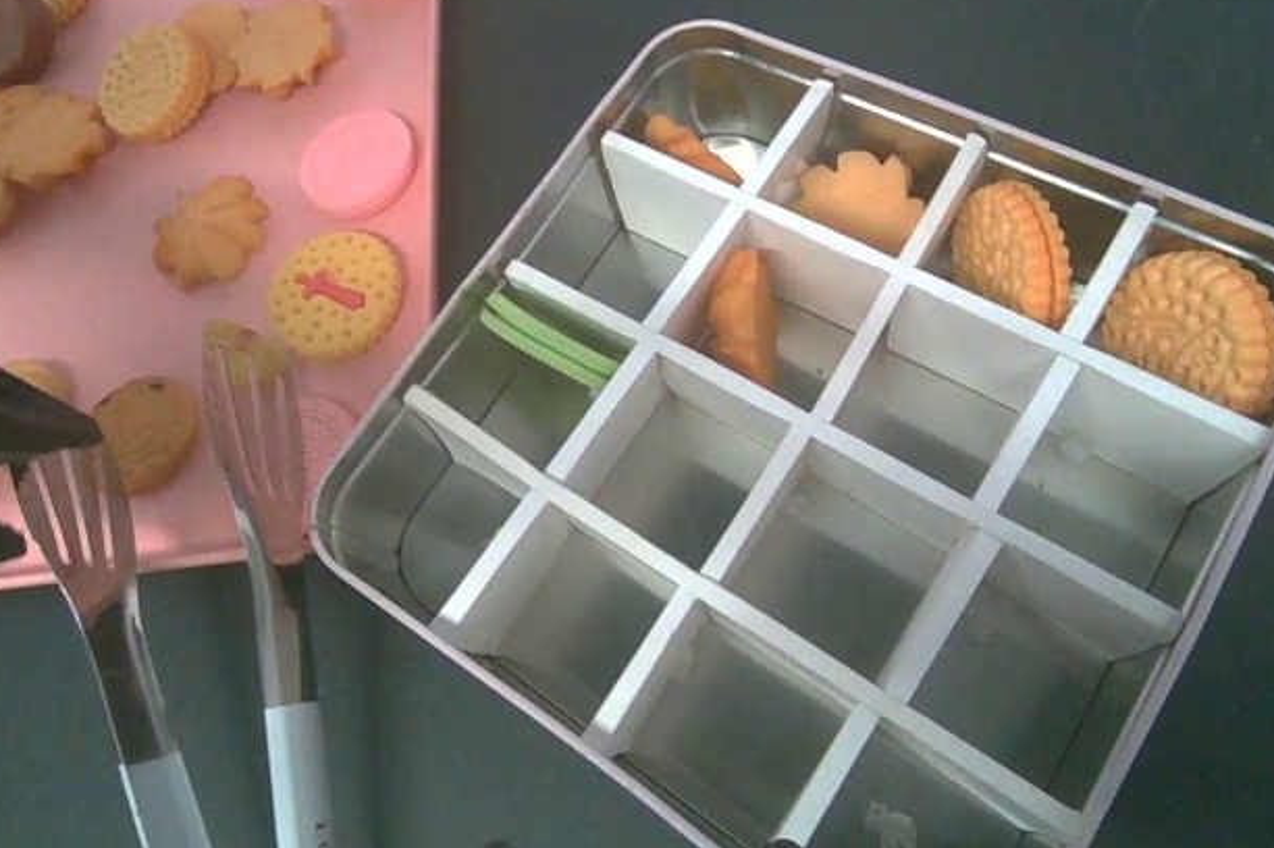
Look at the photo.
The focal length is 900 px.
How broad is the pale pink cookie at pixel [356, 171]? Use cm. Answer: Roughly 4.3cm.
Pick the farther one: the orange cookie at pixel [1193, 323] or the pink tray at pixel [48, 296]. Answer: The pink tray.
